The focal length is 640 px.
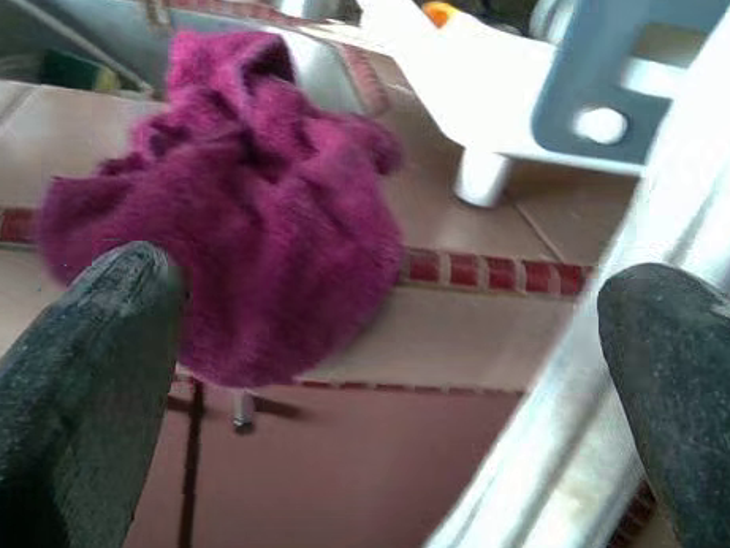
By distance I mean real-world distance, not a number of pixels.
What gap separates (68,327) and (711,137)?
0.252 meters

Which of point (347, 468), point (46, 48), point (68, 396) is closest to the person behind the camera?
point (68, 396)

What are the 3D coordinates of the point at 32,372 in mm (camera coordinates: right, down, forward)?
(-34, 10, 62)

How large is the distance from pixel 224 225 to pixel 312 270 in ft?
0.137

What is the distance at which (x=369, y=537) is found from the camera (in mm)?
488

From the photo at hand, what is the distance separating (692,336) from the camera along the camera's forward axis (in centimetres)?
7.8

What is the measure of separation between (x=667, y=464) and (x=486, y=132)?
9.42 inches

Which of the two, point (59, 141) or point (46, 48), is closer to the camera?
point (59, 141)

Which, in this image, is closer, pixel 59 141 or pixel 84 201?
pixel 84 201

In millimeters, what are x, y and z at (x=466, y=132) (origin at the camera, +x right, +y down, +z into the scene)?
(49, -69, 309)

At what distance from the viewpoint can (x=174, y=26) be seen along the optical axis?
653mm

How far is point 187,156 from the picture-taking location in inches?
10.94

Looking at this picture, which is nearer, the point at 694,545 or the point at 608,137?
the point at 694,545

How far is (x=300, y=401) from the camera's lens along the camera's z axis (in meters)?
0.389

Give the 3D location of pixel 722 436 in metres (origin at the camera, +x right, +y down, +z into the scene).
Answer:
(0.040, 0.018, 0.072)

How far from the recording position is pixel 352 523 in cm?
47.6

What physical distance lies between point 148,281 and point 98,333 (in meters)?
0.016

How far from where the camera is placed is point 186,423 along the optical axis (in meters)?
0.395

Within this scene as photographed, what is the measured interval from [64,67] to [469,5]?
1.266 ft

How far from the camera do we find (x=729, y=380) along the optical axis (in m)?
0.071

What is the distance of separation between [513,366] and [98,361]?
0.294 m

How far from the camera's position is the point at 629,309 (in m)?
0.093

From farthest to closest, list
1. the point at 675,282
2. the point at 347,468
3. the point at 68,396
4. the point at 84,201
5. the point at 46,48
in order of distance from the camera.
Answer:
1. the point at 46,48
2. the point at 347,468
3. the point at 84,201
4. the point at 675,282
5. the point at 68,396
